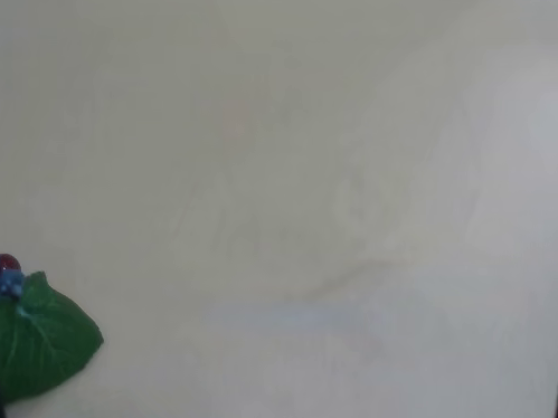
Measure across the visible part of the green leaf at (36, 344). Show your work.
Physical size ≈ 5.4 cm
Edges: (3, 297), (63, 382)
Apparent size = √((63 − 3)² + (382 − 297)²) = 104 px
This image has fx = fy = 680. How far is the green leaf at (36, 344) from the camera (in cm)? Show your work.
Depth = focal length × physical size ÷ apparent size = 680 × 5.4 ÷ 104 = 35.3 cm
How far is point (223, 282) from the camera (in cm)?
41.4
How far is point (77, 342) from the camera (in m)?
0.37
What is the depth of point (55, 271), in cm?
41.0
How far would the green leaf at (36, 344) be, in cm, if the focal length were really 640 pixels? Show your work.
Depth = focal length × physical size ÷ apparent size = 640 × 5.4 ÷ 104 = 33.2 cm
